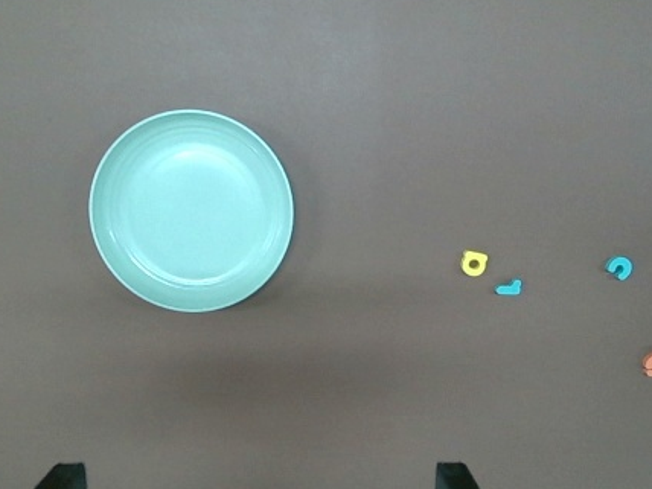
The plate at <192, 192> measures 7.7 in across.
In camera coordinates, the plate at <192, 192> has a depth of 23.2 in.
